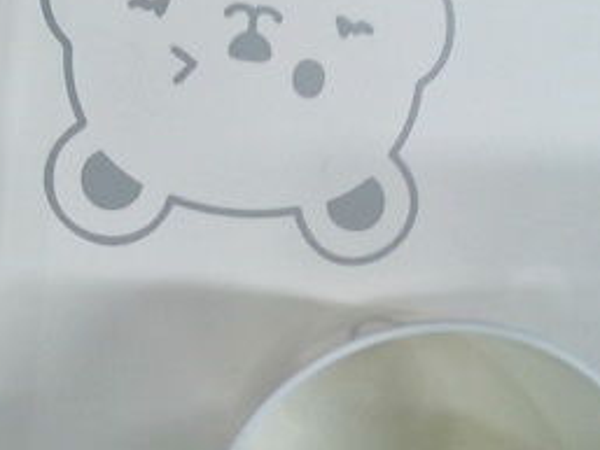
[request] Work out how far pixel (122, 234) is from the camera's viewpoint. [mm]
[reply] 223 millimeters
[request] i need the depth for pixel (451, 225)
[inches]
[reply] 9.4 inches
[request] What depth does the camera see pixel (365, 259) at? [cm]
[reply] 23.4 centimeters
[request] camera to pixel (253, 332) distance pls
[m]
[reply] 0.231 meters
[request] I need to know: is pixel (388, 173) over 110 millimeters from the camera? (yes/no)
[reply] yes
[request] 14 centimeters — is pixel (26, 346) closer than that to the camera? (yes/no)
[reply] no
